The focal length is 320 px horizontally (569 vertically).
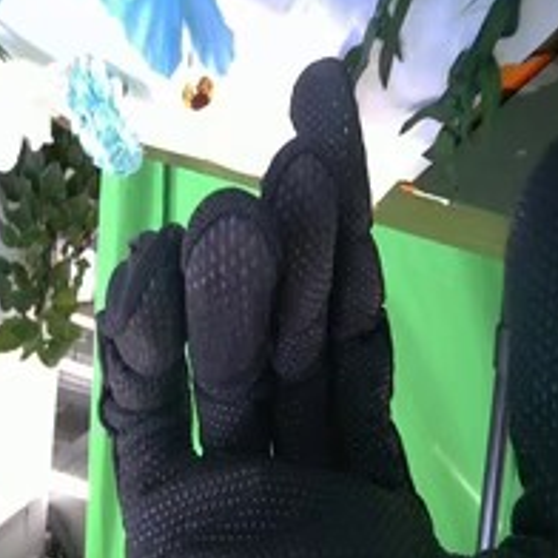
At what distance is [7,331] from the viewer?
2.475 m

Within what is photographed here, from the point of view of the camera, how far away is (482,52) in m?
0.102

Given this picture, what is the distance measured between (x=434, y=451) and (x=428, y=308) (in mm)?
294

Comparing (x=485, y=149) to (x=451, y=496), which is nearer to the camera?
(x=485, y=149)

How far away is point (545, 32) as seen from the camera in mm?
91

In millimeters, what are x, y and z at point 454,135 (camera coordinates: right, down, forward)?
(82, -38, 150)

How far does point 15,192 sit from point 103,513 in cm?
199.1

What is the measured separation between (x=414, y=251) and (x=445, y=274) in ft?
0.393

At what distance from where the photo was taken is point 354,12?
0.104 metres

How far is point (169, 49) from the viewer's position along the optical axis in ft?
0.247

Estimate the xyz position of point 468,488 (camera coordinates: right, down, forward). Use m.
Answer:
(0.687, 0.428, 1.151)

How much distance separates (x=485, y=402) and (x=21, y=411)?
3586 millimetres

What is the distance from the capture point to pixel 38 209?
96.97 inches

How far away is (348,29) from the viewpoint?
0.367 feet

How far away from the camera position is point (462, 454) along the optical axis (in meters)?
1.152

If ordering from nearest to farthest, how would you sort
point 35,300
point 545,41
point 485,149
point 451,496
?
point 545,41 → point 485,149 → point 451,496 → point 35,300

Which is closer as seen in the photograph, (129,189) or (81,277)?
(129,189)

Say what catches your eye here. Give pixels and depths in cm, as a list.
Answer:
- light-blue bloom (101, 115): 18.0 cm
- blue flower (172, 18): 7.5 cm
